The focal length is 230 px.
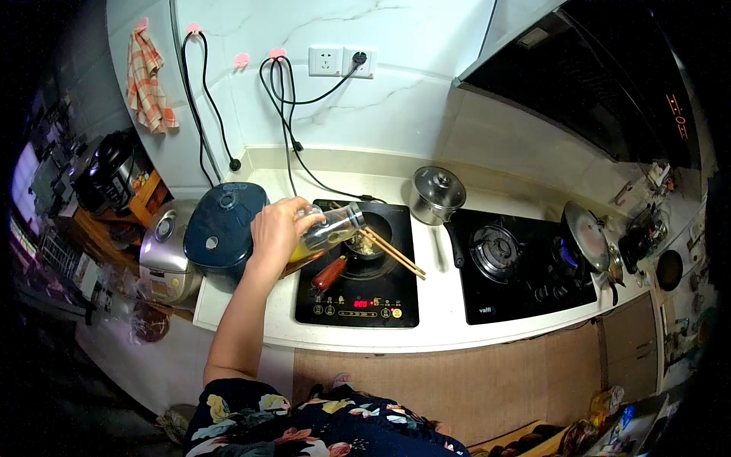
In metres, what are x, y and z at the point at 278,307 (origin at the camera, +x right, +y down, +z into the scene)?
(-0.215, 0.190, 0.527)

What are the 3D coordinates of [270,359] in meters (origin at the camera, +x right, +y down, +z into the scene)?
(-0.507, 0.684, 1.026)

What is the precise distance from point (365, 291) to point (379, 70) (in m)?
0.559

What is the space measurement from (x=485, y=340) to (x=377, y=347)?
0.306m

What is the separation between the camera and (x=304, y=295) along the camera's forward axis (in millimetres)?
500

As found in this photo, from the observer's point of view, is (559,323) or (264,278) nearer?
(264,278)

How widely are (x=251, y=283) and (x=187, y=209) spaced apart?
0.480 m

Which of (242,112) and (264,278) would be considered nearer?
(264,278)

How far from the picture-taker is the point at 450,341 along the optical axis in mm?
517

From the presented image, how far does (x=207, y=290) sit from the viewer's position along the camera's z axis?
19.96 inches

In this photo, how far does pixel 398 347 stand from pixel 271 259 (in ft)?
1.184

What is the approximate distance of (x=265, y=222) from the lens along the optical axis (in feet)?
1.050

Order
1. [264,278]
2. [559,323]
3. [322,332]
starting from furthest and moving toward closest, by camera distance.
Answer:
[559,323], [322,332], [264,278]

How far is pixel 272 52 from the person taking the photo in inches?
17.24

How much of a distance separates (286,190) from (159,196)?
0.476m

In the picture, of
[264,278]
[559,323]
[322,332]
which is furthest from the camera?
[559,323]

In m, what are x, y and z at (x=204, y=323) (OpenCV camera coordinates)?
(-0.415, 0.240, 0.461)

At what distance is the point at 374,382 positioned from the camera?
3.430 feet

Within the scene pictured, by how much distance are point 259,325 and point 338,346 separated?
0.808 feet

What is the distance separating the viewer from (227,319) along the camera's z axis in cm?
29.0

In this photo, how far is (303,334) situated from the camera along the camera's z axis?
0.492 meters

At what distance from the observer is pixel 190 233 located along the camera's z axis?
1.320 feet
